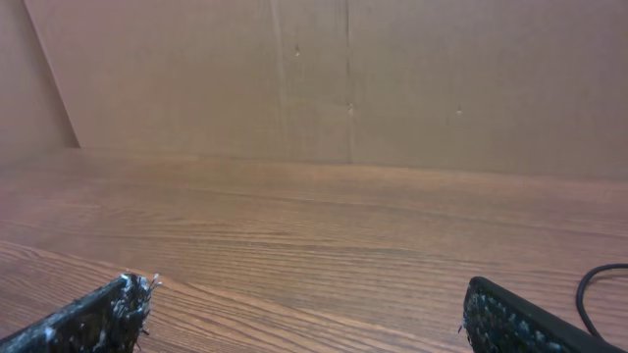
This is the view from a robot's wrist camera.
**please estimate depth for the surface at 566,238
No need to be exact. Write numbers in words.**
thirty-nine centimetres

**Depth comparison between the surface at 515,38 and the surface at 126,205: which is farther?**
the surface at 126,205

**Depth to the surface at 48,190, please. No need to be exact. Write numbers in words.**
sixty-seven centimetres

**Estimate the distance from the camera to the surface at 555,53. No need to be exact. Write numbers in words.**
forty-seven centimetres

